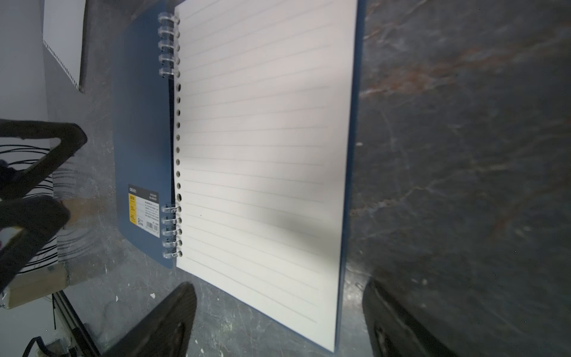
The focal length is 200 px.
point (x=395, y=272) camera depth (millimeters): 90
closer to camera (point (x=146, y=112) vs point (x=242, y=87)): point (x=242, y=87)
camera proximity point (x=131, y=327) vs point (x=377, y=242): point (x=377, y=242)
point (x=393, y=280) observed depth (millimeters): 91
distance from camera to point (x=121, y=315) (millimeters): 280
